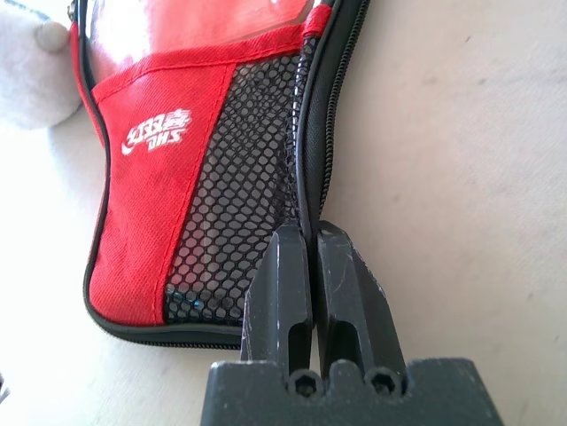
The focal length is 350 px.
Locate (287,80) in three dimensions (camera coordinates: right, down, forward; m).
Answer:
(0.004, -0.054, 0.142)

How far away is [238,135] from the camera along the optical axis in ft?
0.45

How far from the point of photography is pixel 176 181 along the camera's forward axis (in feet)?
0.46

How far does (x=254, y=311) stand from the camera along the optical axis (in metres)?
0.08

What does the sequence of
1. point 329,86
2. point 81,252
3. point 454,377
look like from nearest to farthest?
point 454,377 < point 329,86 < point 81,252

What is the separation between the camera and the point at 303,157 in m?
0.12

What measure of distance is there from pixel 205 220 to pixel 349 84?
0.258 feet

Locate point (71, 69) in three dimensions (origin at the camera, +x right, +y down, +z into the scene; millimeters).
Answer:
(-133, -92, 221)

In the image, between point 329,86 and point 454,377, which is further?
point 329,86

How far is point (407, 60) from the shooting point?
0.423ft

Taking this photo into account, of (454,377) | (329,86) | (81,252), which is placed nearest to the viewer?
(454,377)

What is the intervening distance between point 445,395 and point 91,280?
0.462ft

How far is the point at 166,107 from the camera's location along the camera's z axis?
0.15m

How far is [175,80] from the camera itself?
158 mm

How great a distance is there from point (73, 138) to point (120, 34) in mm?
82

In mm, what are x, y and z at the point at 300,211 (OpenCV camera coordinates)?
(7, 0, 110)

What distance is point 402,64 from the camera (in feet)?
0.43

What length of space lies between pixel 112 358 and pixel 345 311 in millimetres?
129

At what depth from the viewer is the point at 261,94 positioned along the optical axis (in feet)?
0.47

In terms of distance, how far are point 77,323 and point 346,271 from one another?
15.5 cm

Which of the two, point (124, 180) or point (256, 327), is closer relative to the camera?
point (256, 327)
